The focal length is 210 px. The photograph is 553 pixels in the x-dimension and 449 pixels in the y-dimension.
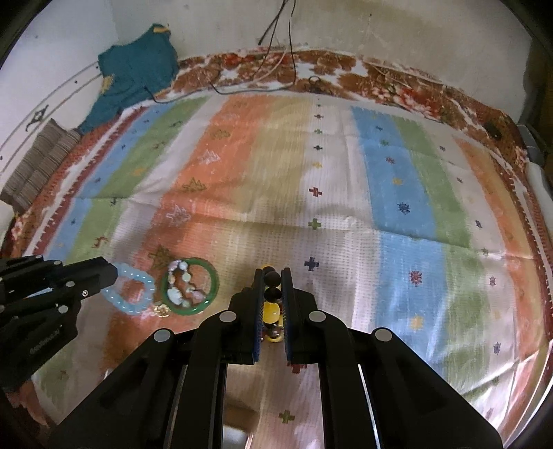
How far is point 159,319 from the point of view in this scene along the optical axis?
201 mm

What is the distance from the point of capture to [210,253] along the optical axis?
248mm

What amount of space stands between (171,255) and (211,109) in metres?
0.376

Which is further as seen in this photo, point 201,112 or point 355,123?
point 201,112

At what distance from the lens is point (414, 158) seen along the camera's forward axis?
0.348 m

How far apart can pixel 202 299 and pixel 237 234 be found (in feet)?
0.297

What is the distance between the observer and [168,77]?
22.90 inches

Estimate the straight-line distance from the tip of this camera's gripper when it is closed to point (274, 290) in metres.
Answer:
0.017

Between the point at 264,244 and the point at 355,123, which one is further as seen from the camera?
the point at 355,123

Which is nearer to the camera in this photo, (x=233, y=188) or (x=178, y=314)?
(x=178, y=314)

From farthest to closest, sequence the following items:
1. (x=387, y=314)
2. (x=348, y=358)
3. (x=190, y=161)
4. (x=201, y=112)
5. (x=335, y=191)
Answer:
1. (x=201, y=112)
2. (x=190, y=161)
3. (x=335, y=191)
4. (x=387, y=314)
5. (x=348, y=358)

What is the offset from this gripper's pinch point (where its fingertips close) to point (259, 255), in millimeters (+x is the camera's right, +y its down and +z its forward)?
(-20, -2, 116)

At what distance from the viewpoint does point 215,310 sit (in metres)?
0.211

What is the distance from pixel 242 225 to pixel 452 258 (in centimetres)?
30.5

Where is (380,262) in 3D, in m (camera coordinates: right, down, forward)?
(0.124, 0.044, 0.229)

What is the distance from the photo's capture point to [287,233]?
0.258m

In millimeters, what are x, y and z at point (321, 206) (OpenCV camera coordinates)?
(61, -26, 277)

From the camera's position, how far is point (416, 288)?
0.693ft

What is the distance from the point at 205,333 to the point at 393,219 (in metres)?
0.282

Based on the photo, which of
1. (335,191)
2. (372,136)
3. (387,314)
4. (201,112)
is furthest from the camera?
(201,112)

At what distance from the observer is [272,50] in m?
0.621

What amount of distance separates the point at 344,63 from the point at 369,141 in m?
0.451

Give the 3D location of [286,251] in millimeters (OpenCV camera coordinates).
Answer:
(13, 29, 246)

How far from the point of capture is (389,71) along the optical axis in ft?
1.746

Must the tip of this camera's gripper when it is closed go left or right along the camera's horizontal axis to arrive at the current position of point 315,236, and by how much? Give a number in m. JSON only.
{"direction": "right", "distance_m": 0.046}

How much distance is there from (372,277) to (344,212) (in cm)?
9.4

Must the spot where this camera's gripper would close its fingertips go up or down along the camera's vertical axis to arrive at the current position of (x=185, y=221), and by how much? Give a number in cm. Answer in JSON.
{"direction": "up", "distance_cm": 4.3}
